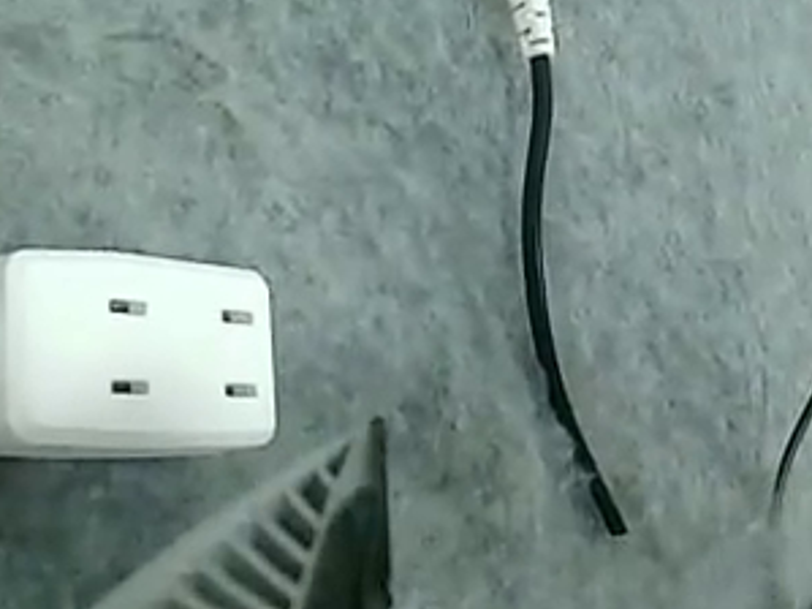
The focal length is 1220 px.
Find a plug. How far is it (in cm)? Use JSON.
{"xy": [63, 354], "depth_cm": 17.2}
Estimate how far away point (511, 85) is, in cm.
33.1
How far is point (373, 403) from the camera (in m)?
0.250
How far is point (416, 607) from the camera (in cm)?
24.5
